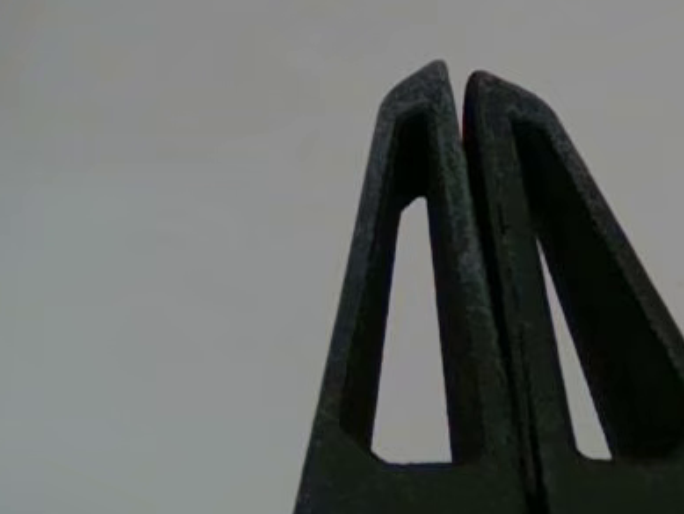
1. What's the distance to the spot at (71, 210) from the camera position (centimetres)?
31.2
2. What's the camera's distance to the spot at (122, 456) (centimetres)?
28.6
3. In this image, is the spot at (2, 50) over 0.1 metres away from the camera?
Yes
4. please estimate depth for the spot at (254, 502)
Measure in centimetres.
28.0
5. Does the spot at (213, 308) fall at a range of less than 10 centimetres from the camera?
No
